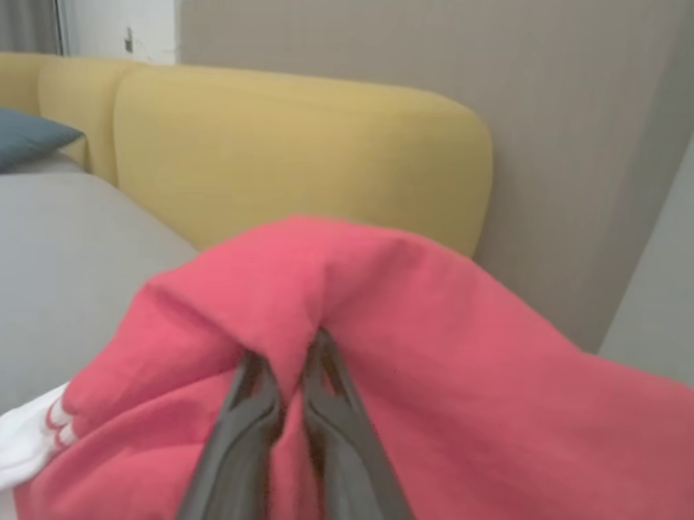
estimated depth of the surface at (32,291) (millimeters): 592
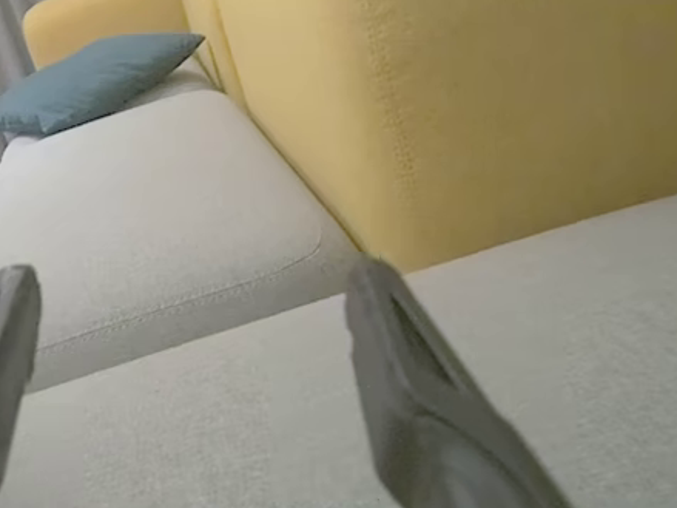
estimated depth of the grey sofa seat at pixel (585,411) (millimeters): 335
